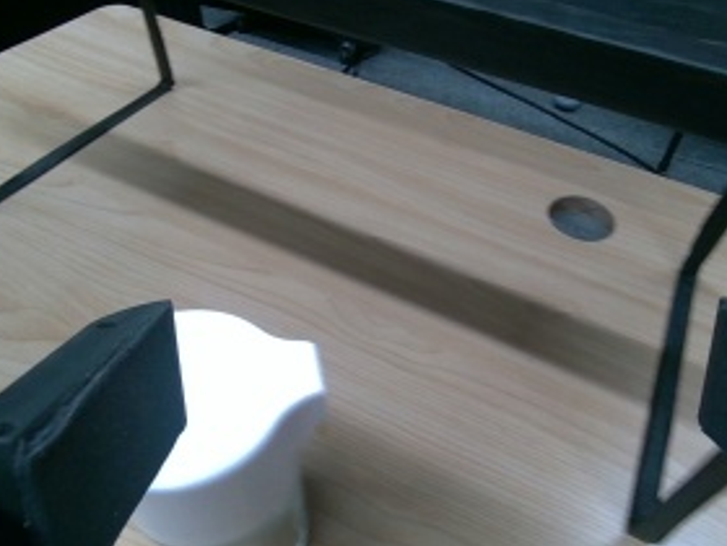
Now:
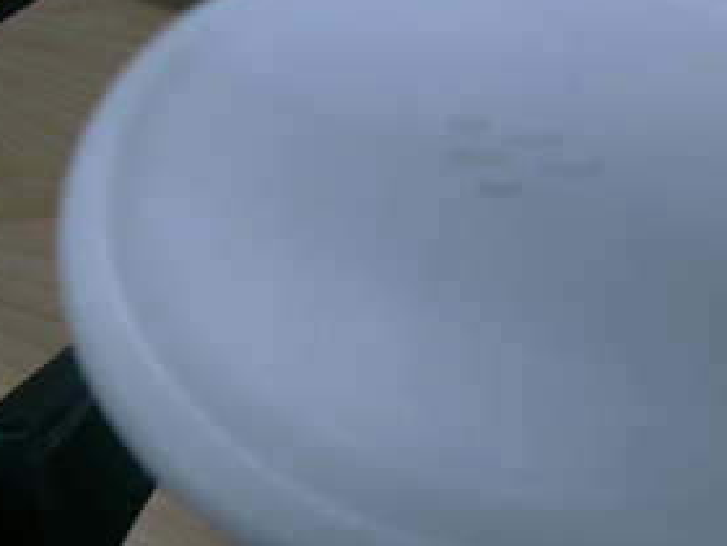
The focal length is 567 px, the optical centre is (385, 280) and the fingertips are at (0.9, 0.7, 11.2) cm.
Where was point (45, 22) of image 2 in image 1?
[48, 193]
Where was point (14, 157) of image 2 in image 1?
[20, 296]
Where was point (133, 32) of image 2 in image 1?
[107, 204]
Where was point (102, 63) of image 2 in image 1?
[84, 227]
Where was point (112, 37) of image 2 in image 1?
[93, 207]
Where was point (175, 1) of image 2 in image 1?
[139, 179]
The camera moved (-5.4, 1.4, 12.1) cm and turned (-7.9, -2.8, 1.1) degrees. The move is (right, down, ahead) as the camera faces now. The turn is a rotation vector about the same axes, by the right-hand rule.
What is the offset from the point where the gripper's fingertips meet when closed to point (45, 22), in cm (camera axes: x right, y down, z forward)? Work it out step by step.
In image 1: (48, 193)
Lens distortion: small
Without the rotation = (48, 193) rotated by (7.9, 2.8, -1.1) degrees = (73, 121)
Parallax in y = 121 - 22 = 99 px
Pixels from centre = 121 - 280 = -159 px
Depth = (focal length * move down - pixels from centre * move ahead) / parallax = (567 * 1.4 - (-159) * 12.1) / 99 = (793.8 - (-1923.9)) / 99 = 2717.7 / 99 = 27.5 cm
Right of the camera: about -16.8 cm
Down from the camera: about -12.6 cm
From the fingertips = (right, down, depth) - fingertips = (-16.8, -12.6, 27.5) - (0.9, 0.7, 11.2) = (-17.7, -13.3, 16.3) cm
Between the fingers? no
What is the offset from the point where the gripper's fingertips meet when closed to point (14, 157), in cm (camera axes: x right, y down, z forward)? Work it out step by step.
In image 1: (20, 296)
Lens distortion: small
Without the rotation = (20, 296) rotated by (7.9, 2.8, -1.1) degrees = (56, 225)
Parallax in y = 225 - 157 = 68 px
Pixels from centre = 225 - 280 = -55 px
Depth = (focal length * move down - pixels from centre * move ahead) / parallax = (567 * 1.4 - (-55) * 12.1) / 68 = (793.8 - (-665.5)) / 68 = 1459.3 / 68 = 21.5 cm
Right of the camera: about -14.3 cm
Down from the camera: about -4.7 cm
From the fingertips = (right, down, depth) - fingertips = (-14.3, -4.7, 21.5) - (0.9, 0.7, 11.2) = (-15.2, -5.4, 10.3) cm
Between the fingers? no
